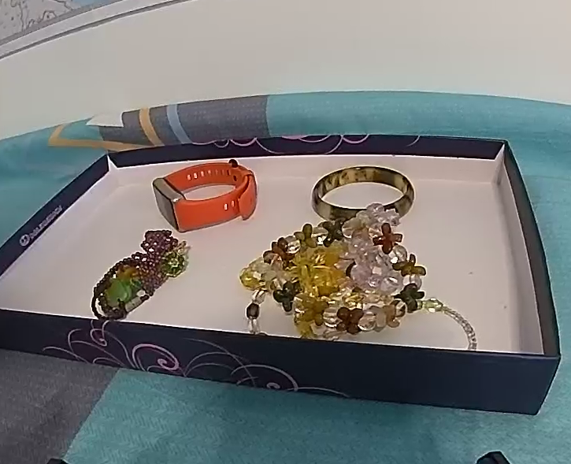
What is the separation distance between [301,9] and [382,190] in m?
0.162

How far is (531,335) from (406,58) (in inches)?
9.63

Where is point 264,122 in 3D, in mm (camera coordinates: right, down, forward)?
(-16, -89, 382)

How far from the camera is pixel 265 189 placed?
1.060 feet

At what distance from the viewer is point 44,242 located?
0.976 ft

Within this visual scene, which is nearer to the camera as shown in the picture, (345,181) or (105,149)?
(345,181)

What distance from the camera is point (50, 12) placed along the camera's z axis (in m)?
0.405

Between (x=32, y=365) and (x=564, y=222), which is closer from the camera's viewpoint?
(x=32, y=365)

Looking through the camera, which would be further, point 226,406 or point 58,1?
point 58,1

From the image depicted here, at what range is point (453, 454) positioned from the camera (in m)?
0.145

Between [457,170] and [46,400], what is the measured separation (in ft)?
0.888

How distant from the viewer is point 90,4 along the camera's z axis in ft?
1.285

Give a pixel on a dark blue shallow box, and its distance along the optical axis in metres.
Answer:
(269, 364), 0.173 metres

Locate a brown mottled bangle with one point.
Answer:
[364,191]

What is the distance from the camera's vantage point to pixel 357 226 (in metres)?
0.226

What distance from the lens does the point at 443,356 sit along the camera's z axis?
0.148m

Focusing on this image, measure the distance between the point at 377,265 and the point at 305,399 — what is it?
7.2cm

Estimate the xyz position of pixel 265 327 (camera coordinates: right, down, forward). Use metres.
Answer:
(-0.009, 0.042, 0.212)

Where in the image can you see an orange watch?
[208,198]

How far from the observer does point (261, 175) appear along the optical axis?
33.3 cm
